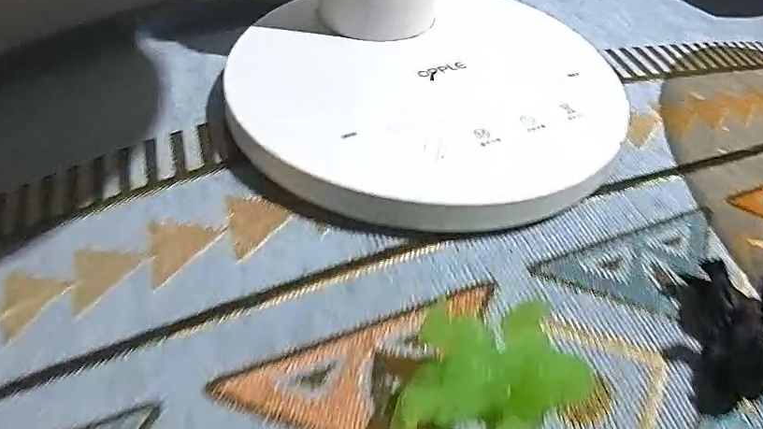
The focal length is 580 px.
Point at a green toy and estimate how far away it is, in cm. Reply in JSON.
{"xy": [506, 385], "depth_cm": 13.0}
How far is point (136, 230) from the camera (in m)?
0.17
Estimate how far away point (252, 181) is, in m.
0.18
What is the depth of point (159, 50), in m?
0.23
